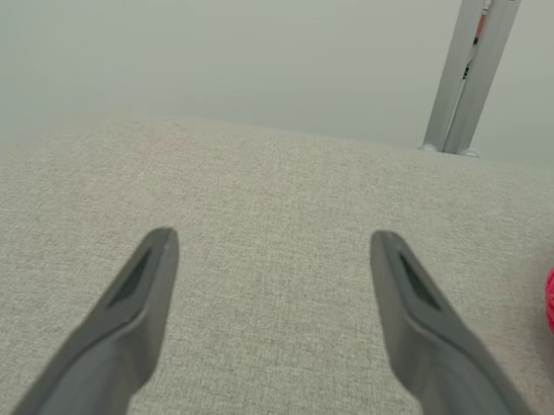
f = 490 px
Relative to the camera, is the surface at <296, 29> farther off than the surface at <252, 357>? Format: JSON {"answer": true}
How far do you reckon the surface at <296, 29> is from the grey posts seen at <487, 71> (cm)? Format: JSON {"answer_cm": 28.5}
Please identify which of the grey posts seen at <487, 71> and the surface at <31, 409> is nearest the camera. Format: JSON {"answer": "surface at <31, 409>"}
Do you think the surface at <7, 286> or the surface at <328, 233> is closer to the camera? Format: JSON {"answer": "surface at <7, 286>"}
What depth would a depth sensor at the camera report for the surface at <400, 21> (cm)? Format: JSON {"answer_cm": 69.4}
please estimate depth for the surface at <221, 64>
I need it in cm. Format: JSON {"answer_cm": 74.9}
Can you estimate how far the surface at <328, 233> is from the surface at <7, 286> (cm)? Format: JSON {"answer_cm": 19.1}
